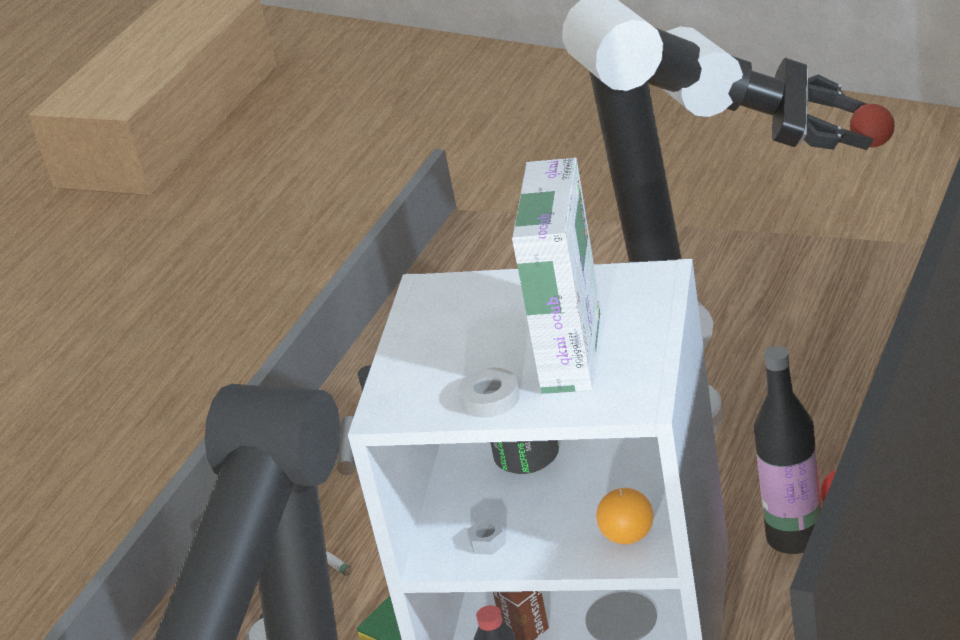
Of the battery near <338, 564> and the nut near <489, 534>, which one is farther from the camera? battery
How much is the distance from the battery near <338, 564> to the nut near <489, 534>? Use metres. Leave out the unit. 0.4
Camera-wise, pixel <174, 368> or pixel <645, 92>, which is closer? pixel <645, 92>
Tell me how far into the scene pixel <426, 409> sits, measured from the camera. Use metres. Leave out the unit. 2.1
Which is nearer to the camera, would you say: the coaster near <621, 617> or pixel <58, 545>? coaster near <621, 617>
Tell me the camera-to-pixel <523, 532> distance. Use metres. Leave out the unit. 2.2
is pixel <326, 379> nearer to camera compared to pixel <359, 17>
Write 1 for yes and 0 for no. 1
